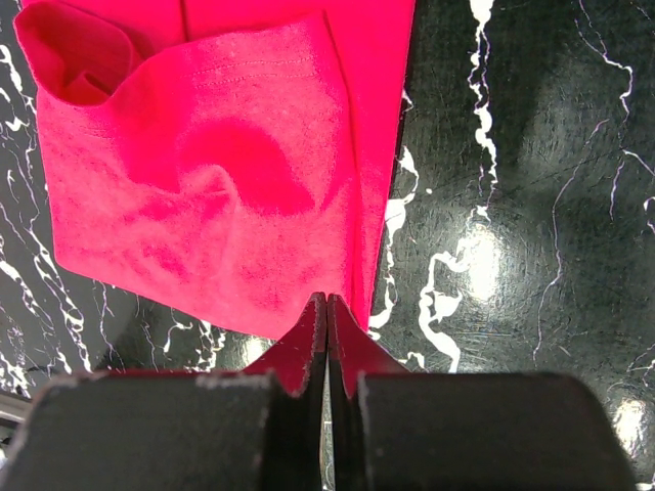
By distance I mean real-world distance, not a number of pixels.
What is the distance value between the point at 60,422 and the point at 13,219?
15.53 inches

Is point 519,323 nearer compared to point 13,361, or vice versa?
point 519,323

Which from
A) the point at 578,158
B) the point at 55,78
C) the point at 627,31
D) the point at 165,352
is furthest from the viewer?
the point at 165,352

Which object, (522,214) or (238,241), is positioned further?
(238,241)

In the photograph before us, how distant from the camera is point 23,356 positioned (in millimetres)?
427

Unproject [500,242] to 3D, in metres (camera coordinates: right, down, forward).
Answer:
(0.088, -0.004, 0.207)

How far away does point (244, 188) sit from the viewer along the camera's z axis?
20.8 cm

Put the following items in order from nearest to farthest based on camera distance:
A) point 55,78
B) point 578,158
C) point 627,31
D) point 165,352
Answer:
point 627,31 → point 578,158 → point 55,78 → point 165,352

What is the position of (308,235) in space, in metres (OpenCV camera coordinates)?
(-0.012, -0.008, 0.217)

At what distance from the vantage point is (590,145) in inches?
6.95

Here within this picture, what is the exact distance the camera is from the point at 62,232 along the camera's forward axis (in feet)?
0.921

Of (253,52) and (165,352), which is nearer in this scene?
(253,52)

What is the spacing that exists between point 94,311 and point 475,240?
0.322 meters

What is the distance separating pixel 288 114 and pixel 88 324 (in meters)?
0.295

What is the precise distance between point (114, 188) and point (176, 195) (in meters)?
0.058

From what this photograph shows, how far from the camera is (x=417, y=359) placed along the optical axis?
0.835 ft

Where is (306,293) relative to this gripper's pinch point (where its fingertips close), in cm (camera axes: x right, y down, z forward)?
(-1.3, 0.6, 8.3)

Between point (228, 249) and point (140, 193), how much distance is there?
2.99 inches

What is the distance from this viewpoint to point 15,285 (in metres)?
0.376

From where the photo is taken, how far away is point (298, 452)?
0.180 feet

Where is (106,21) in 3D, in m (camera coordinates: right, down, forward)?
(-0.123, -0.125, 0.216)

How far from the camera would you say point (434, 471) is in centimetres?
2.9

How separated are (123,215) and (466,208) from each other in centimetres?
21.6

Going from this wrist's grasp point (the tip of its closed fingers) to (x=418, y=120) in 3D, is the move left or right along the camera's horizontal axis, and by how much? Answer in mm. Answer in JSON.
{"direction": "right", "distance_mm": 44}

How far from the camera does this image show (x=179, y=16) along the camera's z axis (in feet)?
0.672

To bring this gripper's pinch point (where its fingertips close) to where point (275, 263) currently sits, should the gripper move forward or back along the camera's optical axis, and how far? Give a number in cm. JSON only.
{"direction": "forward", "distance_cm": 7.7}

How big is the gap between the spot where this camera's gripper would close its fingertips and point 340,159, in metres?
0.082
